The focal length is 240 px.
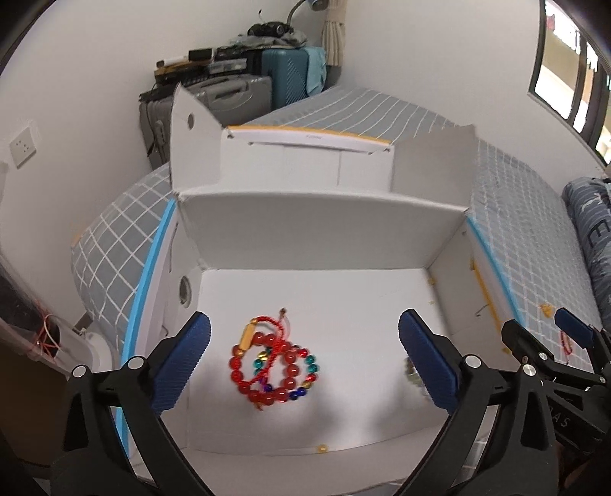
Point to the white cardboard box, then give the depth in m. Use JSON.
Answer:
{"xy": [321, 214], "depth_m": 0.231}

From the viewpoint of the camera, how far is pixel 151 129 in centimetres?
54.3

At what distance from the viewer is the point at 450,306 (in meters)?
0.27

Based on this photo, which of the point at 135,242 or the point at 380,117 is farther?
the point at 380,117

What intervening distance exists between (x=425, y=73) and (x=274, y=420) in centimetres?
131.9

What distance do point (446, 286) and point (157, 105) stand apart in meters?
0.79

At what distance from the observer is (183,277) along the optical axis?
0.22 metres

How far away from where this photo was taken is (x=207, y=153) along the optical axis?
0.30m

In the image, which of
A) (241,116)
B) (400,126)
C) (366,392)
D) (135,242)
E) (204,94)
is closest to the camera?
(366,392)

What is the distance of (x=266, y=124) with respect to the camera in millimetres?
632

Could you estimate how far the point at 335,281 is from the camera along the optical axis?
11.61 inches

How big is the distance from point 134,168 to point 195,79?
1.248 feet

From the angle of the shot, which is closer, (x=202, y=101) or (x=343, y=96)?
(x=202, y=101)

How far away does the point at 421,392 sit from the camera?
0.21 m

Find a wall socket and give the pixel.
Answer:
[23, 147]

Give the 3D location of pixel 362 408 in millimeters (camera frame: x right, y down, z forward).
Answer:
(61, 163, 197)

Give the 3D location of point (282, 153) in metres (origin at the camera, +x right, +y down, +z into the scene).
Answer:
(-0.038, -0.177, 0.404)

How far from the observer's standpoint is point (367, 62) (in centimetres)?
87.2

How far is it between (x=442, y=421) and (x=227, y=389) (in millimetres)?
245
